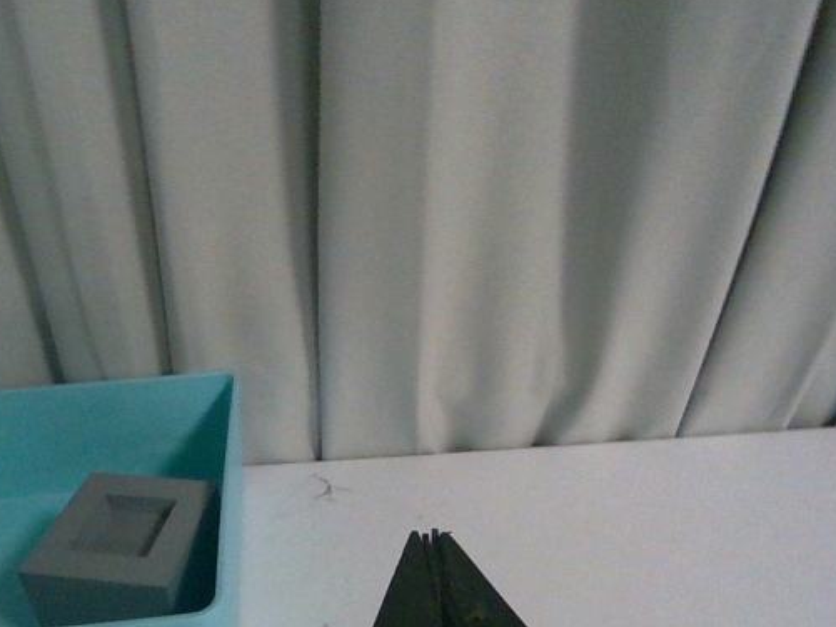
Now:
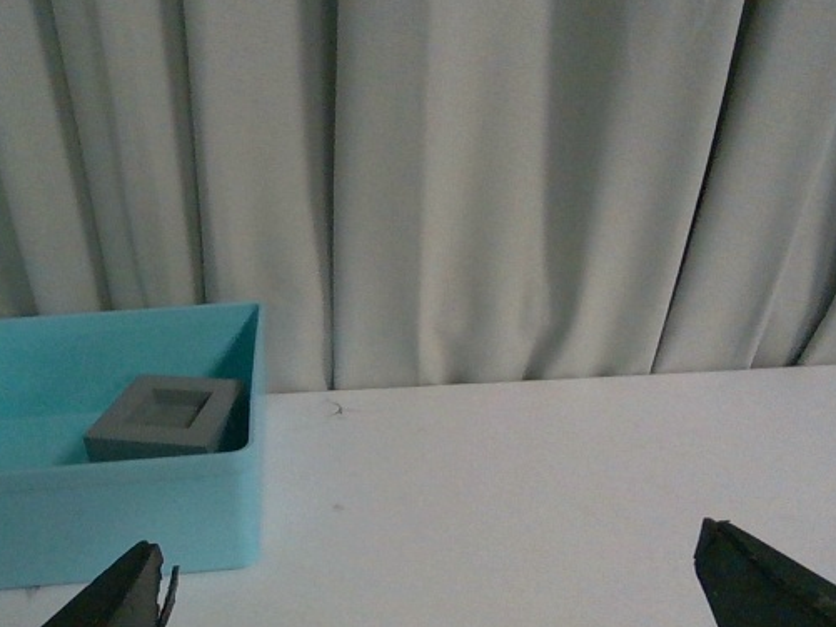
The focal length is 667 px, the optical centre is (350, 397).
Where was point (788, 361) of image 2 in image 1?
[828, 419]
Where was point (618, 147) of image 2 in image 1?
[652, 195]
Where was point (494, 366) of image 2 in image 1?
[502, 431]
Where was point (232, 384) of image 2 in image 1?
[201, 487]
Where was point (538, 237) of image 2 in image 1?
[555, 293]
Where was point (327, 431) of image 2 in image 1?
[314, 518]
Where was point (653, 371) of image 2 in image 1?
[679, 433]
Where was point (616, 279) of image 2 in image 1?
[643, 338]
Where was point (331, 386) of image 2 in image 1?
[317, 455]
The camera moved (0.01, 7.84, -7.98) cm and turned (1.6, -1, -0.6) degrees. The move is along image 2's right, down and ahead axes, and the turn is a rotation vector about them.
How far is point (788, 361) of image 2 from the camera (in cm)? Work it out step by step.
In image 1: (828, 419)
Lens distortion: small
With the camera's turn undone = (828, 419) rotated by (-1.6, 1, 0.6) degrees = (846, 443)
Disparity in y = 443 − 361 = 82 px
Pixels from centre = 443 − 397 = 46 px
Depth = (focal length × move down − pixels from centre × move ahead) ÷ disparity = (667 × 7.84 − 46 × (-7.98)) ÷ 82 = (5229.28 − (-367.08)) ÷ 82 = 5596.36 ÷ 82 = 68.2 cm
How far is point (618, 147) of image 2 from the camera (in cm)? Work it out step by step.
In image 1: (652, 195)
Lens distortion: small
With the camera's turn undone = (652, 195) rotated by (-1.6, 1, 0.6) degrees = (666, 217)
Disparity in y = 217 − 147 = 70 px
Pixels from centre = 217 − 397 = -180 px
Depth = (focal length × move down − pixels from centre × move ahead) ÷ disparity = (667 × 7.84 − (-180) × (-7.98)) ÷ 70 = (5229.28 − 1436.4) ÷ 70 = 3792.88 ÷ 70 = 54.2 cm
